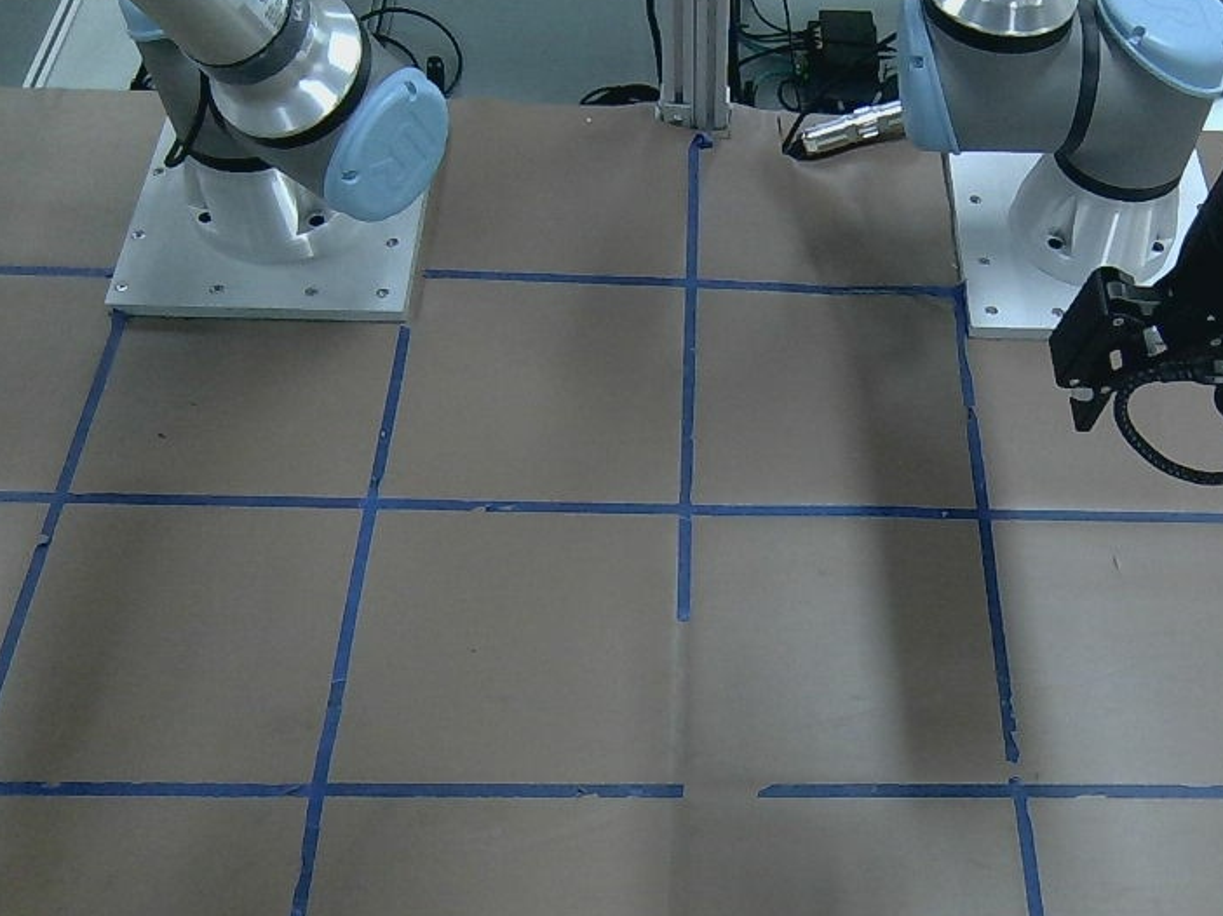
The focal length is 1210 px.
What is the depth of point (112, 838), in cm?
82.0
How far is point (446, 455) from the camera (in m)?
0.987
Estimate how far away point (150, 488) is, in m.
0.952
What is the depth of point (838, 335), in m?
1.072
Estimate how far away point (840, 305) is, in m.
1.089
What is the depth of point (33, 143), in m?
1.147
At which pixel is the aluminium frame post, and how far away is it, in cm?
(695, 9), 109.0 cm
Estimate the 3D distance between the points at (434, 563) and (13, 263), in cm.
50.9
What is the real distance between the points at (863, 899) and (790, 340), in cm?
49.7
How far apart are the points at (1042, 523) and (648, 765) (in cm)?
37.5
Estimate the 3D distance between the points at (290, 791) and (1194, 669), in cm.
66.3
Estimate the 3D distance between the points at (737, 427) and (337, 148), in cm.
36.3
